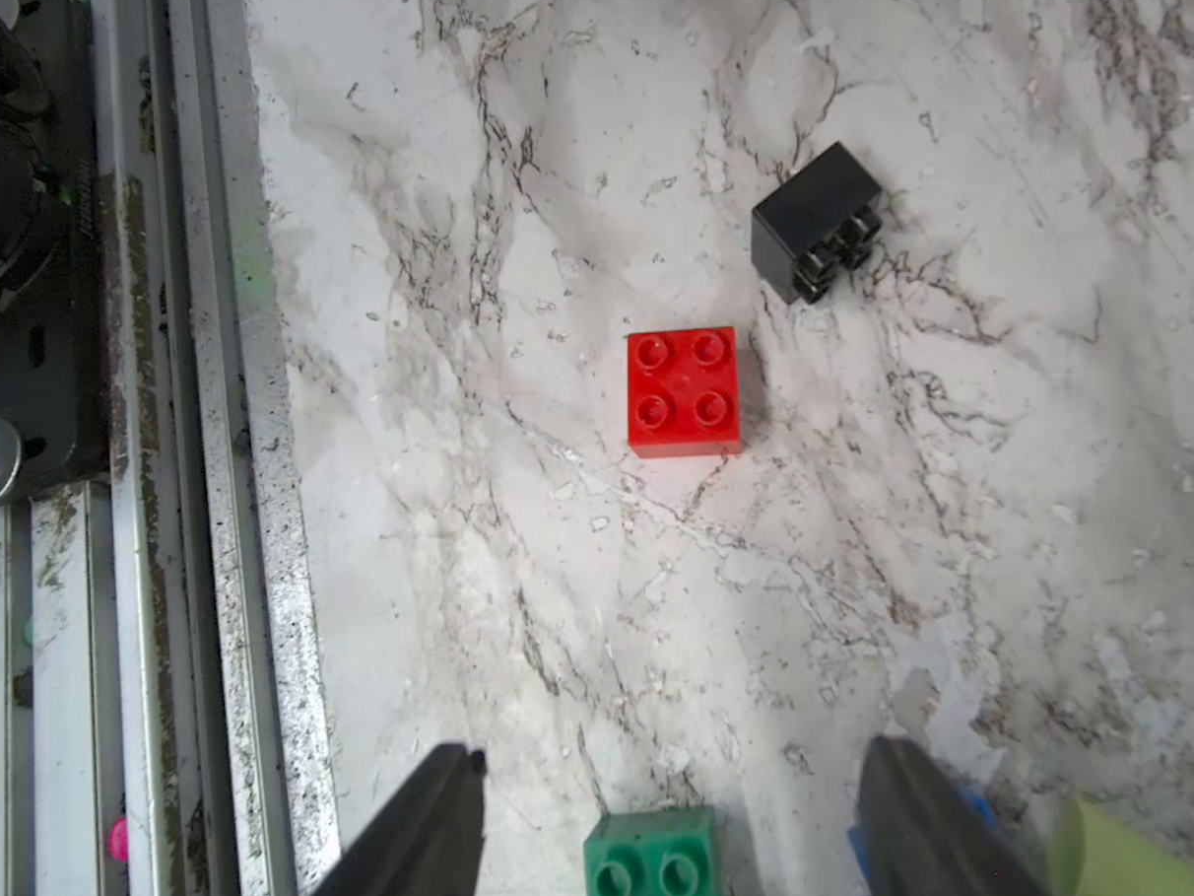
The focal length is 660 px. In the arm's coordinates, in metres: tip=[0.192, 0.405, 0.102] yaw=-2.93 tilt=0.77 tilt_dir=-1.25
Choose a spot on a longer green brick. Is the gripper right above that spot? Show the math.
Longer green brick: at (653, 850)
Spot straight below the gripper: (694, 709)
Gap right in the picture ≈ -0.009 m
Gap up in the picture ≈ -0.028 m
Picture right, in the arm's axes = (cos(yaw), sin(yaw)) = (cos(-2.93), sin(-2.93)) = (-0.978, -0.210)
Picture up, in the arm's axes = (-sin(yaw), cos(yaw)) = (0.210, -0.978)
Move = gap right · picture right + gap up · picture up = -0.009 · (-0.978, -0.210) + (-0.028) · (0.210, -0.978) = (0.003, 0.029) m
New position = tip + move = (0.192, 0.405) + (0.003, 0.029) = (0.195, 0.434) m
Distance to move = √(0.003² + 0.029²) = 0.029 m
Lined up (within 0.02 m)? 0.029 ≥ 0.02, so no
